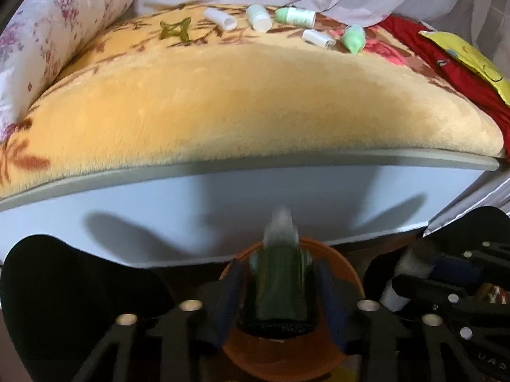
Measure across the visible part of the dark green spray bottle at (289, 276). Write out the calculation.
Actual size ≈ 3.2 cm
Endpoints: (250, 269), (315, 281)
Size in pixels = √((315 - 250)² + (281 - 269)²) = 66 px
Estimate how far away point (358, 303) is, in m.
0.078
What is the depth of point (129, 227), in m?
0.304
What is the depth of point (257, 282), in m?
0.096
